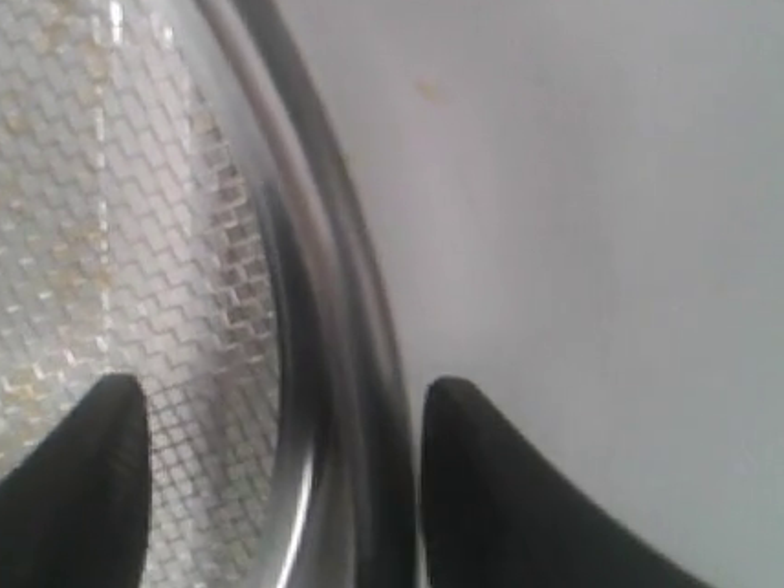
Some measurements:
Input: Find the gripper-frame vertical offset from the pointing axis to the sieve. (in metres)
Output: 0.039 meters up.
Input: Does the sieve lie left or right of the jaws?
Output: Left.
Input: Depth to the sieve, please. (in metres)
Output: 0.121 meters.
